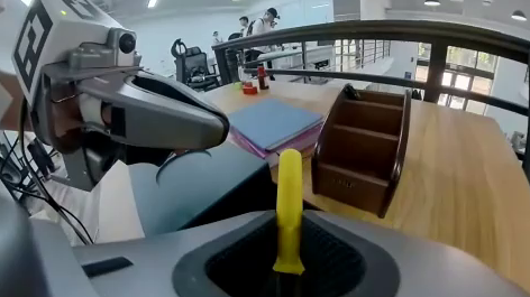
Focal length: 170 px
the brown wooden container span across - 0.10 metres
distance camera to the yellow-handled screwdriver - 0.11 metres
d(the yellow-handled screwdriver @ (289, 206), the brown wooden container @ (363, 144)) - 0.14 metres
